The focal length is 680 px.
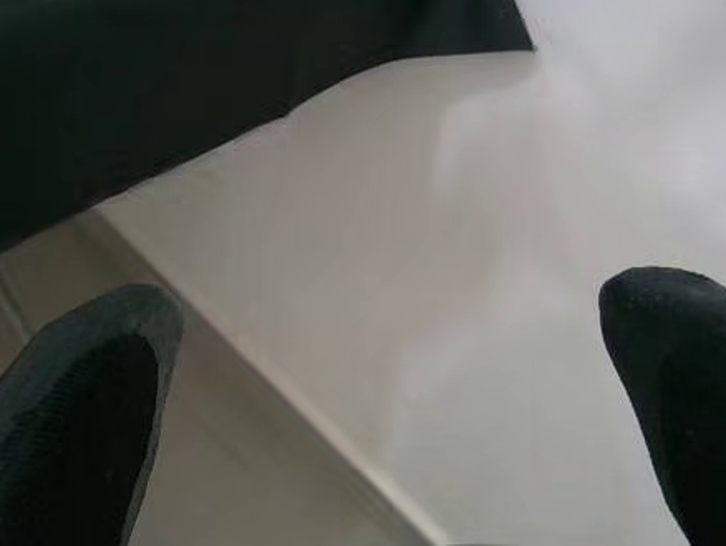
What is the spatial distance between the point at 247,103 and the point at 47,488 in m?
0.332

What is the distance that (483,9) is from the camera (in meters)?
0.488

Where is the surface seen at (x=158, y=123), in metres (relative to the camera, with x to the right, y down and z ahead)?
(-0.102, -0.074, 0.327)

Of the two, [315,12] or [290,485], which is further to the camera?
[290,485]

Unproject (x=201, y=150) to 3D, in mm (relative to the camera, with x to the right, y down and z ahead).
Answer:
(-90, -68, 367)

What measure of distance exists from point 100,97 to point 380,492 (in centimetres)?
71.3

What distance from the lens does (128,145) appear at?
0.320 metres

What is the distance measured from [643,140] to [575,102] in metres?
0.058

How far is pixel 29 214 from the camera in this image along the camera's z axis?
30.1 centimetres

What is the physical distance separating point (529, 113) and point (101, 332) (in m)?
0.510

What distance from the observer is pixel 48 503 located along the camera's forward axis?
0.064 metres

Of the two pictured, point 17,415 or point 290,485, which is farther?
point 290,485

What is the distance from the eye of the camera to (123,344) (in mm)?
80

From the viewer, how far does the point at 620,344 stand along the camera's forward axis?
99mm

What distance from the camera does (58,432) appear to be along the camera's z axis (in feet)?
0.218

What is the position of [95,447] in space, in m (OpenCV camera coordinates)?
(-0.029, 0.019, 0.073)

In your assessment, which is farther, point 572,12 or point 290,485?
point 290,485

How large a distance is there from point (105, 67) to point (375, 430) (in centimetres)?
67.8

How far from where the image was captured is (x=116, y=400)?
0.078 m

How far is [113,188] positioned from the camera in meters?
0.332

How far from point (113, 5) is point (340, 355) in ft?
2.065

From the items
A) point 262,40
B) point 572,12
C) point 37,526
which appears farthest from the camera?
point 572,12

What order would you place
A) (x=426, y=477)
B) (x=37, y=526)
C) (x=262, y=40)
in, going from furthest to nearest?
(x=426, y=477), (x=262, y=40), (x=37, y=526)
